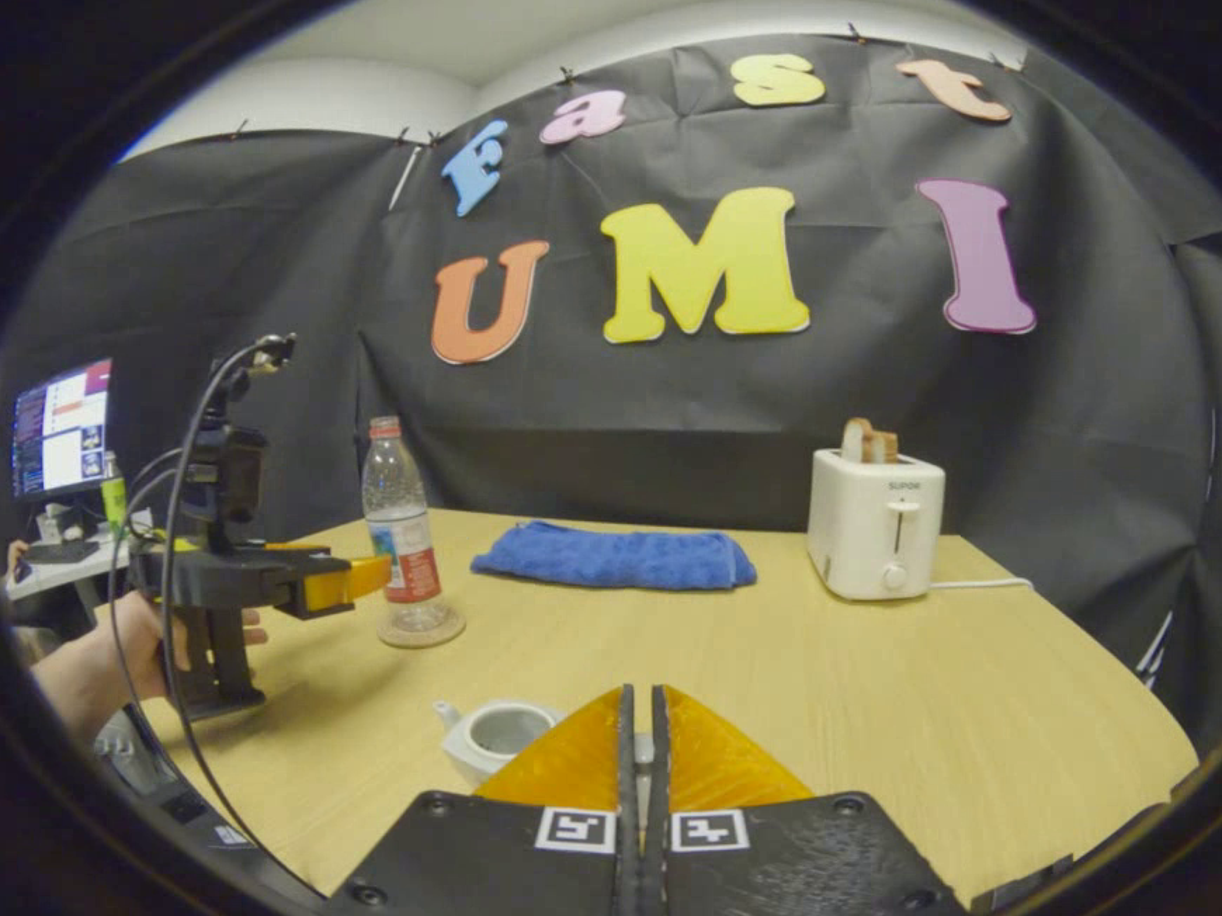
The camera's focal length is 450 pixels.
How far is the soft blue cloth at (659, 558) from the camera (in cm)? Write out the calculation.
Actual span ≈ 33.8 cm
Endpoints: (492, 548), (752, 565)
Span in the image = √((752 − 492)² + (565 − 548)²) = 261 px
Distance from the camera = focal length × actual span ÷ span in the image = 450 × 33.8 ÷ 261 = 58.3 cm
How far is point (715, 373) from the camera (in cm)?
67.0
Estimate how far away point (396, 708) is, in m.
0.26
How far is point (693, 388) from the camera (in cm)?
68.7
